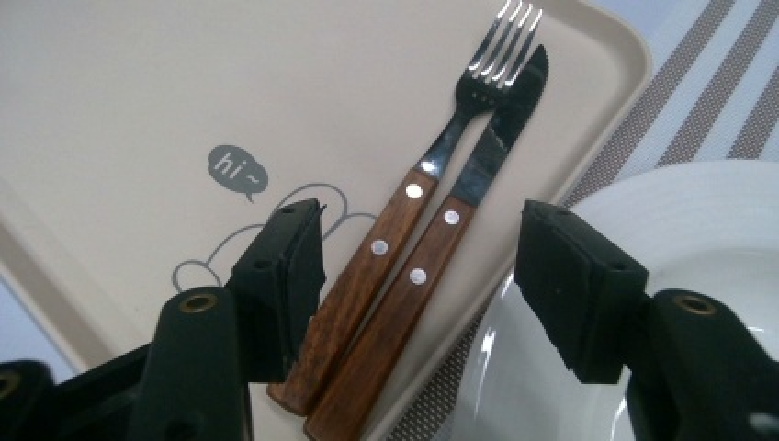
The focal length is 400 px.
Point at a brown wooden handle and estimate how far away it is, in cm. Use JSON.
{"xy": [353, 293], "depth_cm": 13.8}
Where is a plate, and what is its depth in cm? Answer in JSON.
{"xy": [688, 215], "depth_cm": 12.8}
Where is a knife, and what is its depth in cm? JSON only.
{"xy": [337, 419], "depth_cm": 12.0}
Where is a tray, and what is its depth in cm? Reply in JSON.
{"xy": [304, 83], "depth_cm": 19.1}
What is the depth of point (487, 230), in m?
0.156
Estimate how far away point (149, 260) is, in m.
0.153
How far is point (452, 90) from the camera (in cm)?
18.9
